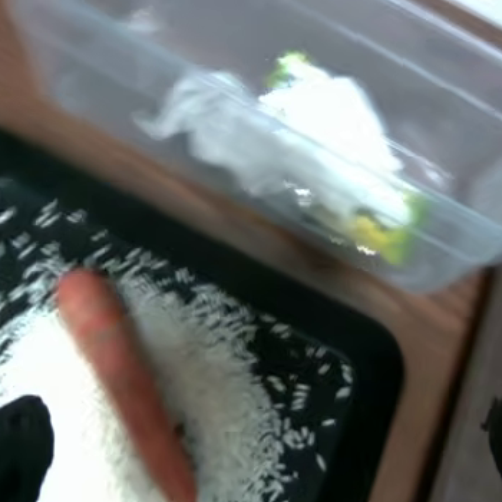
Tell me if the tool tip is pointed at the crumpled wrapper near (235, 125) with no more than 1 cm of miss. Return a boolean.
False

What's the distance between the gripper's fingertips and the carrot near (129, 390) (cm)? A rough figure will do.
Approx. 14 cm

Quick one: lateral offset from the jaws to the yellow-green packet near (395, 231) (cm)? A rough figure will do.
7 cm right

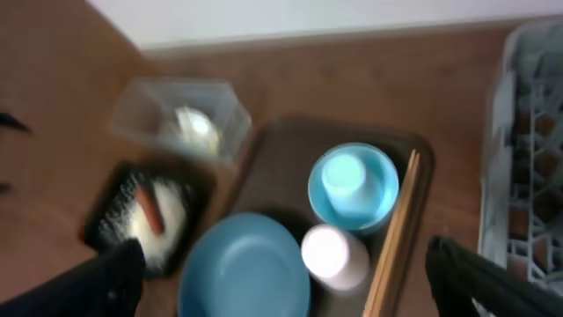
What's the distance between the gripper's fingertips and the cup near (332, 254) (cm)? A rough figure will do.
Approx. 24 cm

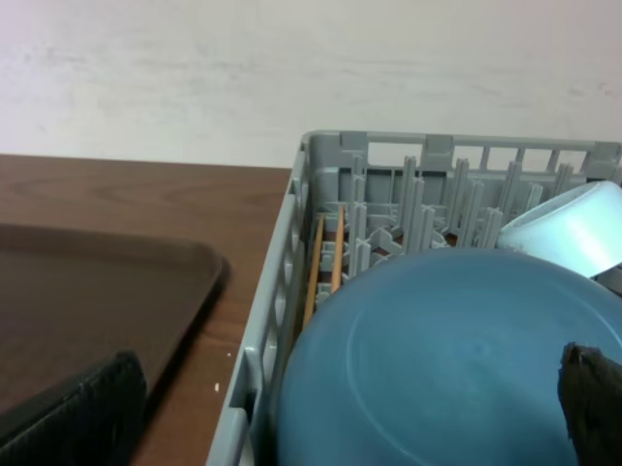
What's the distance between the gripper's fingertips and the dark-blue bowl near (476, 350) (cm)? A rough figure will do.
Approx. 9 cm

